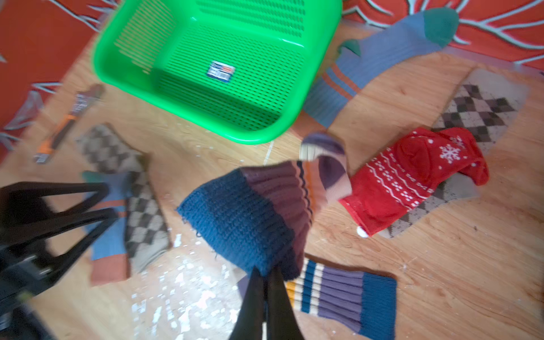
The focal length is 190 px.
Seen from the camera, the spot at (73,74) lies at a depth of 47.9 cm.
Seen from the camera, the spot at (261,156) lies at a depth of 33.9 cm.
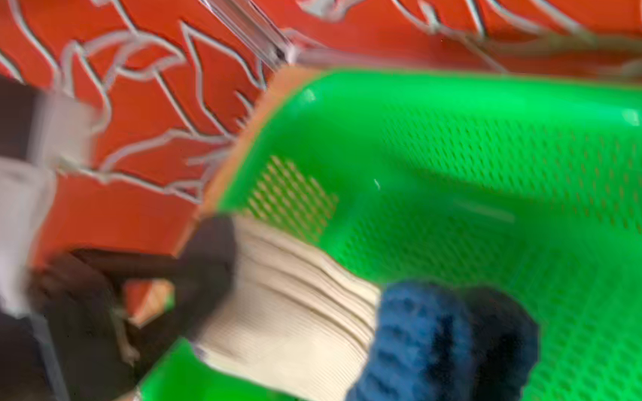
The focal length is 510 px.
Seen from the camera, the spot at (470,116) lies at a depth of 29.0 cm.
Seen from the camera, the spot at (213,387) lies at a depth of 36.0 cm.
